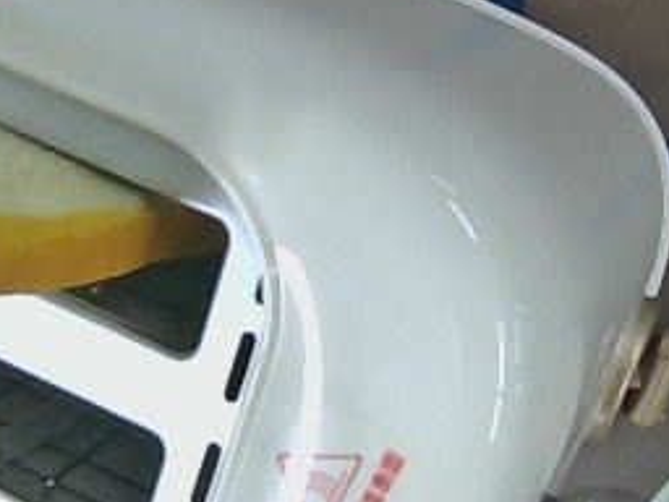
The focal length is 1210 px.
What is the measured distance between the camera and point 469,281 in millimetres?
185

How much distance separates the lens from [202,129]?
194mm

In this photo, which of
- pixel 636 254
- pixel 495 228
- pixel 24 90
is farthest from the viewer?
pixel 636 254

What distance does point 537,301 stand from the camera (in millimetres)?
188

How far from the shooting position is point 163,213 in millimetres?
213

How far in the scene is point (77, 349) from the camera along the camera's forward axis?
21.8 cm

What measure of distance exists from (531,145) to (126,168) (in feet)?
0.228

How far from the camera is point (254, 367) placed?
0.202 meters

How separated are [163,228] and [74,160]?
0.020m

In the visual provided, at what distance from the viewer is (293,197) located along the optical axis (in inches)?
7.52

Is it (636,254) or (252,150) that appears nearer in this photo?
(252,150)

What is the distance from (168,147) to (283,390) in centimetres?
4.5

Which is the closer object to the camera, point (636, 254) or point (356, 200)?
point (356, 200)

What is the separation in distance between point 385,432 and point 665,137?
16.8 centimetres

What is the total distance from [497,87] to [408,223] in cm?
4.8

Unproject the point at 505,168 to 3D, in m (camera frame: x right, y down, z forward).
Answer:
(0.028, -0.013, 0.196)

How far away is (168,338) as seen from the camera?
21.7 cm

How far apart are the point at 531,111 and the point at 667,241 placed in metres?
0.105

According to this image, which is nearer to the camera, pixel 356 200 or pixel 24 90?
pixel 356 200

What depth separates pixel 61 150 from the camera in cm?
21.7

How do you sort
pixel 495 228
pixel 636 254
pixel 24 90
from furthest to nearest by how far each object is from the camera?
pixel 636 254 → pixel 24 90 → pixel 495 228

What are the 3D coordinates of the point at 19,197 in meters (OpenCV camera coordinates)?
(-0.048, -0.008, 0.187)

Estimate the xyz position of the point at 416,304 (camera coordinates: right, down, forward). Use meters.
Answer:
(0.013, 0.008, 0.187)
